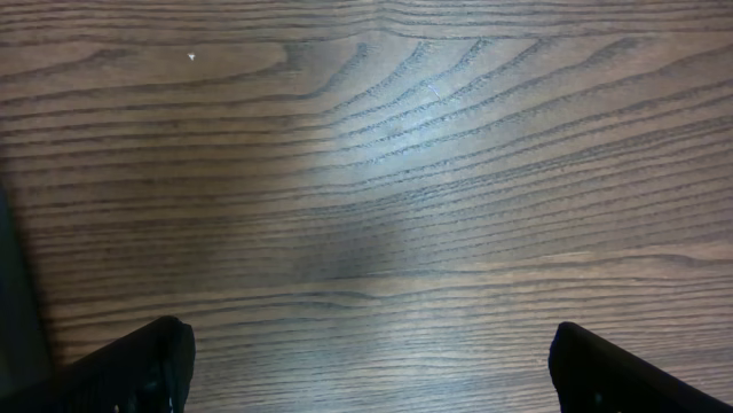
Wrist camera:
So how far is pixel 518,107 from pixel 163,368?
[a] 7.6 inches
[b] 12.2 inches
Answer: [a]
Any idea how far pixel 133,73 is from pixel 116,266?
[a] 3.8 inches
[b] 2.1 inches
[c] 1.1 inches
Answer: [a]
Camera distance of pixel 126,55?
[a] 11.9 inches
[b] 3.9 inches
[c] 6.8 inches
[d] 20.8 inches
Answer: [c]
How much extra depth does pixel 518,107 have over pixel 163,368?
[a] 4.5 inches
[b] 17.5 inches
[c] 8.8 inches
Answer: [a]
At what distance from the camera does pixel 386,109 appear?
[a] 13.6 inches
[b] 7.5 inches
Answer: [b]
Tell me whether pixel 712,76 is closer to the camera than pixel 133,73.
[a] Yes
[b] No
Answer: [b]
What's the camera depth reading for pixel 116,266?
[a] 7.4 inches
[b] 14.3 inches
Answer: [a]
